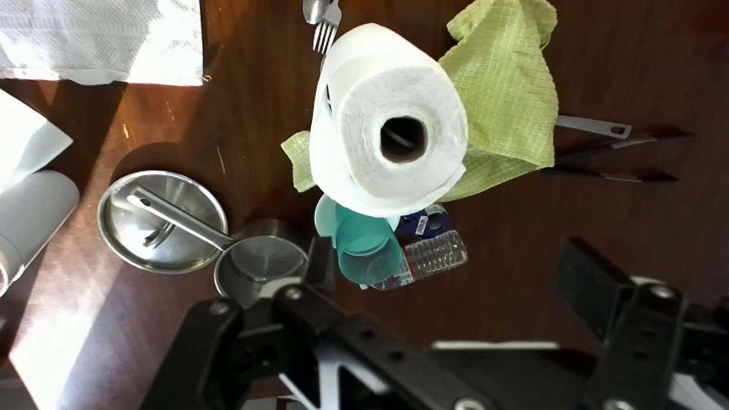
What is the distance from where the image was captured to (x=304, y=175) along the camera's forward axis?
0.624 metres

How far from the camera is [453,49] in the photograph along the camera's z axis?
0.551 meters

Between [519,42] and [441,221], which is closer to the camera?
[519,42]

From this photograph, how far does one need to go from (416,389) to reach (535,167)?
0.635 meters

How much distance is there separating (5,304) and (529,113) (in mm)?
897

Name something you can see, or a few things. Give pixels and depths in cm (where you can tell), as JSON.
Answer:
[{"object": "clear bottle", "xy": [435, 253]}, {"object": "lid", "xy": [131, 228], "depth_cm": 65.9}]

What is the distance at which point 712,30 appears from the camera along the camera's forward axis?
64.0cm

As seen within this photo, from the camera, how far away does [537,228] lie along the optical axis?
2.564 ft

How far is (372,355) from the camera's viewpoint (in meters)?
0.085

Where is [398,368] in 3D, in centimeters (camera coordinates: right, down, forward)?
(0.6, 3.1, 8.0)

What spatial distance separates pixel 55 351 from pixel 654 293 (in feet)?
3.126

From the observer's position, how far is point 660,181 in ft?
2.501

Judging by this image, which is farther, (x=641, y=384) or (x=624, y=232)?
(x=624, y=232)

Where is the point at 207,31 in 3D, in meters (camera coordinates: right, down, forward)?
(-0.207, -0.229, 0.542)

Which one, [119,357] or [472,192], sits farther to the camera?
[119,357]

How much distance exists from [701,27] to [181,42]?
0.757 metres

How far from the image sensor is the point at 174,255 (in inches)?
27.20

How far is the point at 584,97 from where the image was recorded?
0.665 m
